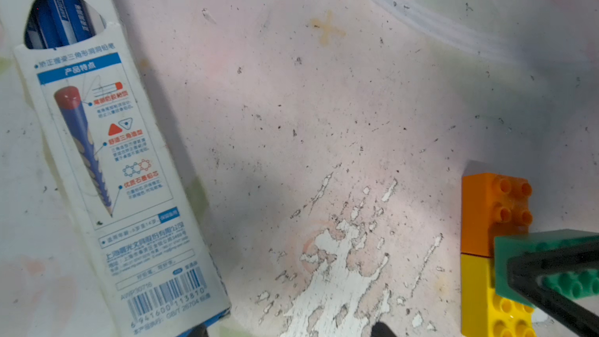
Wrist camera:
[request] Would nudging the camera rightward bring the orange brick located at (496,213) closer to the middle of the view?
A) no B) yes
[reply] B
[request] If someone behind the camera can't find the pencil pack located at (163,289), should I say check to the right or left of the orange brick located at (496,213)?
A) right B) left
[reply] B
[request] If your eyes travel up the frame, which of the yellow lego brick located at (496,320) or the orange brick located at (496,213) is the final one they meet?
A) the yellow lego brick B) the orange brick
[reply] B
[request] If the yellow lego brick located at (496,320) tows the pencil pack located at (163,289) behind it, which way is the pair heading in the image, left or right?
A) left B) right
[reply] B
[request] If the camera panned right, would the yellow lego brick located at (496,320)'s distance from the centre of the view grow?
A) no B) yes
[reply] A
